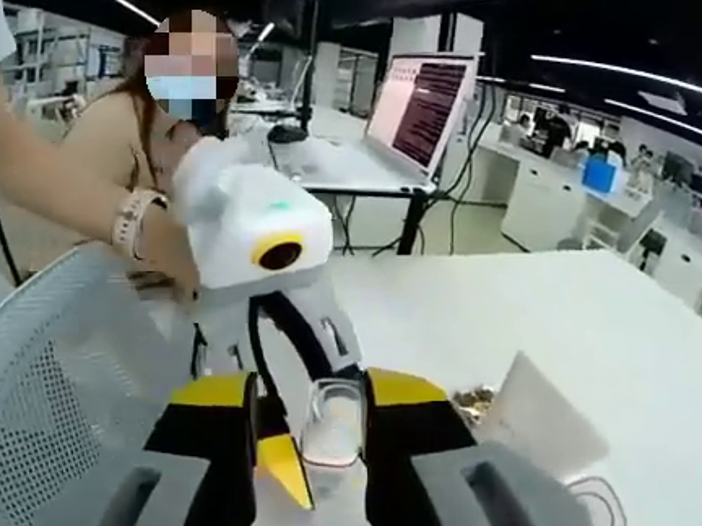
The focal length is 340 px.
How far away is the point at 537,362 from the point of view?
0.400 metres

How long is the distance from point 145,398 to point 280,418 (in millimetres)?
136

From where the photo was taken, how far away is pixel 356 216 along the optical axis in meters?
2.105

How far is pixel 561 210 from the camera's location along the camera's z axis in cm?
229.2

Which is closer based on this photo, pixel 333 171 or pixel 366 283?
pixel 366 283

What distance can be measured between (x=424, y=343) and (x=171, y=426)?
0.375 m

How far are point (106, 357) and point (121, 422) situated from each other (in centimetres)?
5.2

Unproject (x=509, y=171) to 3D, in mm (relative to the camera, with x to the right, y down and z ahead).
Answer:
(1770, -950, 3401)

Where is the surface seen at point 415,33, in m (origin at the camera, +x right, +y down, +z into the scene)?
(0.806, -2.552, 3.201)

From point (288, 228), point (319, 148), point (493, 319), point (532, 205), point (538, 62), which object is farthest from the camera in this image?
point (538, 62)

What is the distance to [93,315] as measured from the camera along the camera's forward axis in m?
0.175

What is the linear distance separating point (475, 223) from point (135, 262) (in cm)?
324.1

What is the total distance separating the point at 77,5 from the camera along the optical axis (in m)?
2.381

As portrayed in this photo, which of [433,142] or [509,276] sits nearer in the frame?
[433,142]

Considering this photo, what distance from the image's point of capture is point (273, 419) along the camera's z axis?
163 mm

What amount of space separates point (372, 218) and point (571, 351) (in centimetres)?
171.8

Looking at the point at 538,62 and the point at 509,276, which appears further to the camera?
the point at 538,62

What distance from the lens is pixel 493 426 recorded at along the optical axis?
0.128 meters

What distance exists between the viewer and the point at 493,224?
3206 millimetres

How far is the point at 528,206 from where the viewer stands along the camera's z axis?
2603 mm

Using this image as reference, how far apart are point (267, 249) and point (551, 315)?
1.733ft

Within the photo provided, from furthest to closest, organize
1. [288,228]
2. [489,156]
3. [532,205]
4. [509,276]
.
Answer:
[489,156] → [532,205] → [509,276] → [288,228]

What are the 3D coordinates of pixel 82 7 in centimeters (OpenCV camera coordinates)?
(-347.7, -328.0, 246.0)
